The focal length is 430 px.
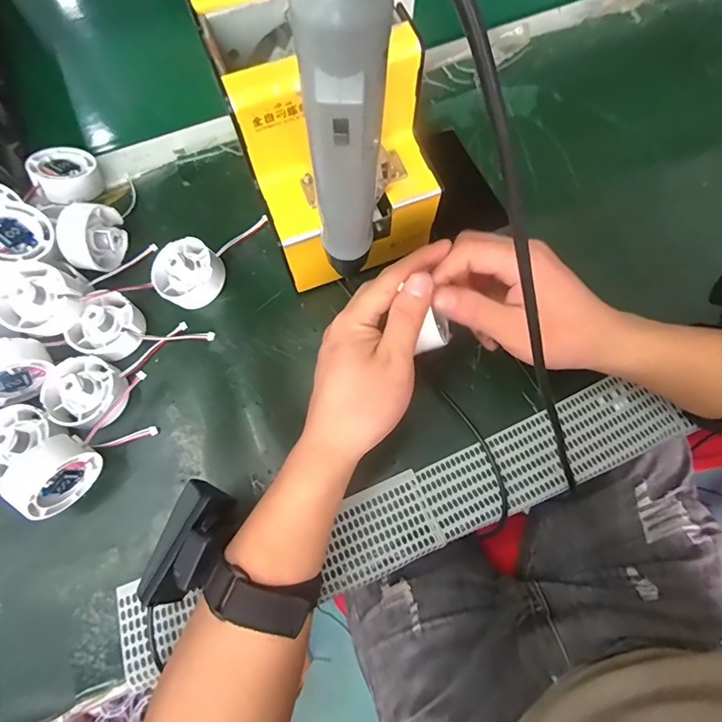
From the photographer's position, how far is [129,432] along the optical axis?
33.3 centimetres

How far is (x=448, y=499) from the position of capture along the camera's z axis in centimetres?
31.7

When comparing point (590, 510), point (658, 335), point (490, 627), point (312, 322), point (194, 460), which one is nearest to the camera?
point (658, 335)

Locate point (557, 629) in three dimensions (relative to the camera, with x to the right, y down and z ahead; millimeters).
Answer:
(175, 240, 381)

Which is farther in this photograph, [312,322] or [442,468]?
[312,322]

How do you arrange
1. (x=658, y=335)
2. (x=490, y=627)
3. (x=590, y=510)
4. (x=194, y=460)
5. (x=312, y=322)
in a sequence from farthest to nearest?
(x=590, y=510), (x=490, y=627), (x=312, y=322), (x=194, y=460), (x=658, y=335)

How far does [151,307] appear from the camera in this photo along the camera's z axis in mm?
365

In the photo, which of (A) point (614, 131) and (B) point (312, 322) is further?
(A) point (614, 131)

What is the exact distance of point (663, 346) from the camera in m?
0.276

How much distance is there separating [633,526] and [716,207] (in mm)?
321

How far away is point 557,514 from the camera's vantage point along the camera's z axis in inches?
18.99

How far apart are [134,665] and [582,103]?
0.610m

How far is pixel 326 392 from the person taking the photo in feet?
0.809

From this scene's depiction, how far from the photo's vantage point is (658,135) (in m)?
0.422

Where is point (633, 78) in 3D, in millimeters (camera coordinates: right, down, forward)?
(277, -287, 434)

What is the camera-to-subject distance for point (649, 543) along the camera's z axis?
43.0 cm

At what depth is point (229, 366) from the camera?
13.60 inches

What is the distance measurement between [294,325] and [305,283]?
1.45 inches

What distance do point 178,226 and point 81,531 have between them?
0.267 m

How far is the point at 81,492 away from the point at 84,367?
0.095 meters

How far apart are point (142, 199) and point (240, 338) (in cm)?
18.0

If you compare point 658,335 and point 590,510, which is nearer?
point 658,335

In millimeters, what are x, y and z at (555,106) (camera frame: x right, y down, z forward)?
(196, -256, 430)
